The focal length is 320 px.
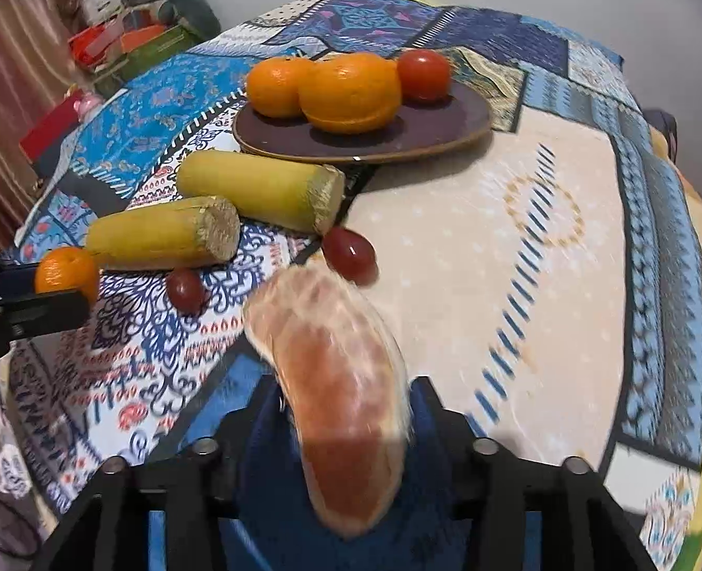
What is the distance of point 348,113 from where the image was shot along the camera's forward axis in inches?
6.83

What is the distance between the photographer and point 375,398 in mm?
94

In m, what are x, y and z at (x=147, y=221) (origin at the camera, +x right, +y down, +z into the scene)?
(-0.107, -0.036, 0.144)

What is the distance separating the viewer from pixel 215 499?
5.7 centimetres

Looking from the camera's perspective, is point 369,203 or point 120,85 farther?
point 120,85

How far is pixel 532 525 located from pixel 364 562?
64 millimetres

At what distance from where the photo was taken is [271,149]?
7.41 inches

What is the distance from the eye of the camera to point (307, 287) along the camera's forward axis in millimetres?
121

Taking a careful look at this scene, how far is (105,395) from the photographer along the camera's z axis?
114 millimetres

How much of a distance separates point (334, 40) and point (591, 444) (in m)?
0.477

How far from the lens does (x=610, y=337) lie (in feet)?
0.392

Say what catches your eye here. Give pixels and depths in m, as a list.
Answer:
- tomato [423, 74]: 0.204 m
- peeled pomelo segment [336, 395]: 0.096 m

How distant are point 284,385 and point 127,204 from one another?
0.689 feet

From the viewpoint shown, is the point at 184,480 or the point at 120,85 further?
the point at 120,85

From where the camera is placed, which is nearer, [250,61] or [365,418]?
[365,418]

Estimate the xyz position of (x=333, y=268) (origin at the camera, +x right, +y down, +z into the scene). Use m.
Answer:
(-0.008, -0.008, 0.144)

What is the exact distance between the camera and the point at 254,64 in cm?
32.6

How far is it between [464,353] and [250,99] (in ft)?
0.762
